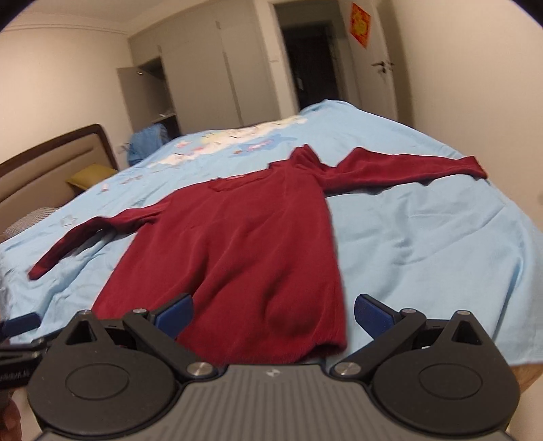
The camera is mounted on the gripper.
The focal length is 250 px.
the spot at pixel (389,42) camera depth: 191 cm
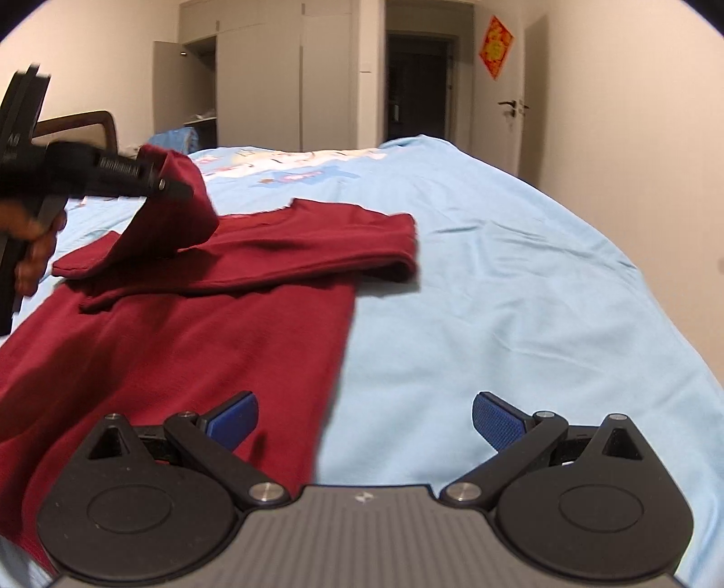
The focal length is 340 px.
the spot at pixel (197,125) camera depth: 256 cm
